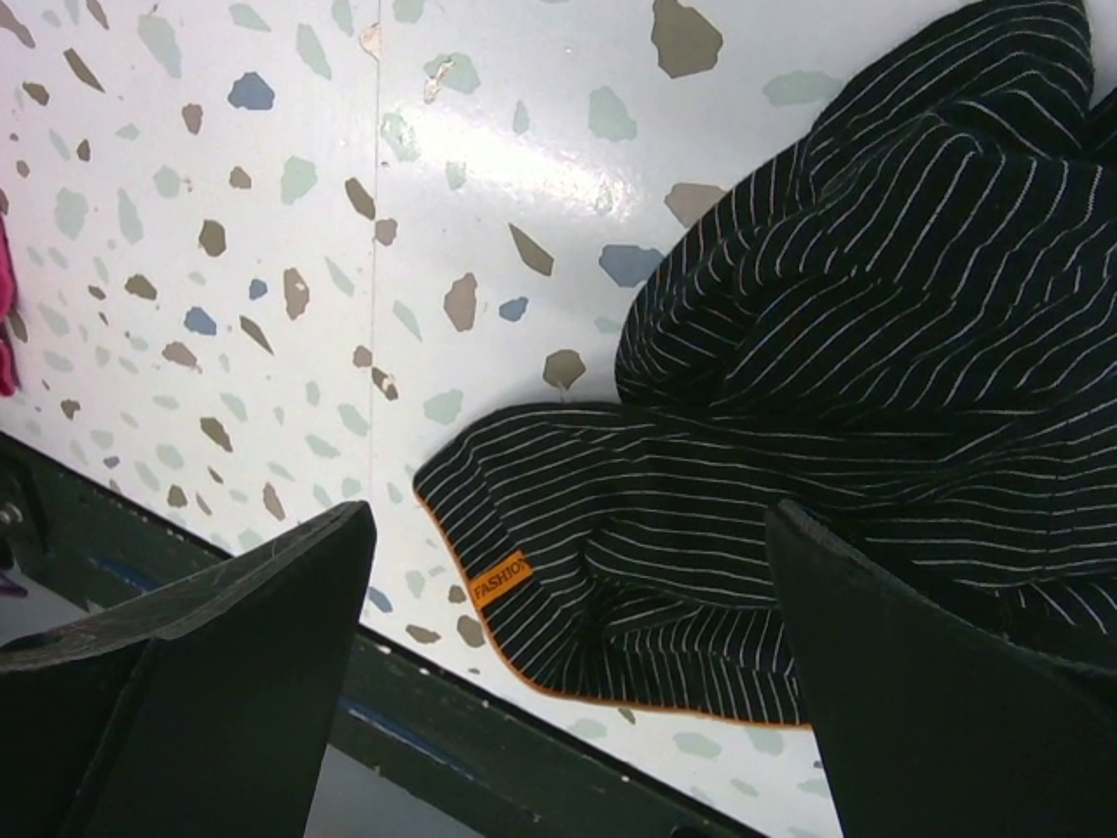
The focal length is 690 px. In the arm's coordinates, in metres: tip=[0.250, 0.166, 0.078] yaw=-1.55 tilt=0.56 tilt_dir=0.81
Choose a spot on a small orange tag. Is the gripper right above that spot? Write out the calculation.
Small orange tag: pixel (494, 583)
Going straight down, the gripper lands at: (634, 424)
Offset right in the picture ~ -0.048 m
Offset up in the picture ~ -0.073 m
Picture right, in the arm's axes = (cos(yaw), sin(yaw)) = (cos(-1.55), sin(-1.55)) = (0.021, -1.000)
Picture up, in the arm's axes = (-sin(yaw), cos(yaw)) = (1.000, 0.021)
Move = offset right * picture right + offset up * picture up = -0.048 * (0.021, -1.000) + (-0.073) * (1.000, 0.021) = (-0.074, 0.046) m
Target = tip + move = (0.250, 0.166) + (-0.074, 0.046) = (0.176, 0.212) m
Distance to move = sqrt((-0.074)**2 + 0.046**2) = 0.087 m
Lined up (within 0.02 m)? 0.087 >= 0.02, so no
